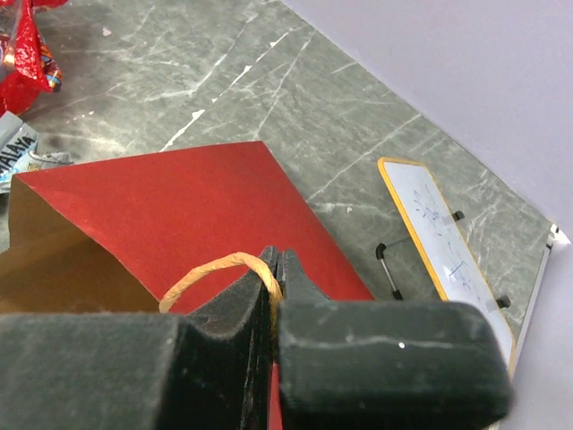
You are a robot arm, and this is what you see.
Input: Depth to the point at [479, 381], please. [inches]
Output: Roughly 1.4 inches.
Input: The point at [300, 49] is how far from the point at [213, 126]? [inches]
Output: It comes to 8.7 inches.
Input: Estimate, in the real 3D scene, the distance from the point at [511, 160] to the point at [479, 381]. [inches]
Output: It comes to 27.5 inches.
